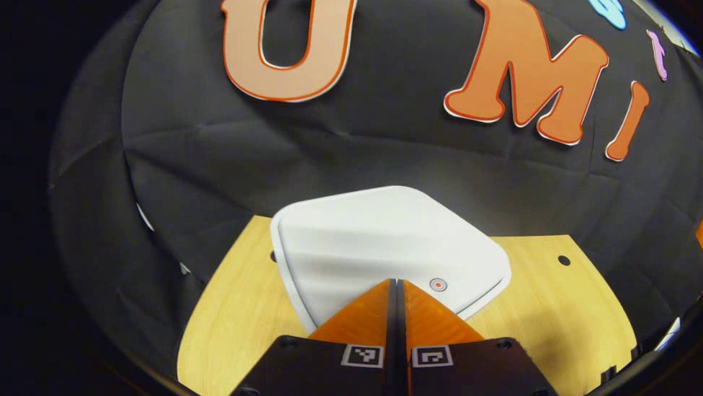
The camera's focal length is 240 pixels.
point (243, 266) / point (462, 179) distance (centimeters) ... 59.1
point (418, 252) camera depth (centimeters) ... 21.7
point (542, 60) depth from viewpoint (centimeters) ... 22.8
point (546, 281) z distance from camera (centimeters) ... 44.5
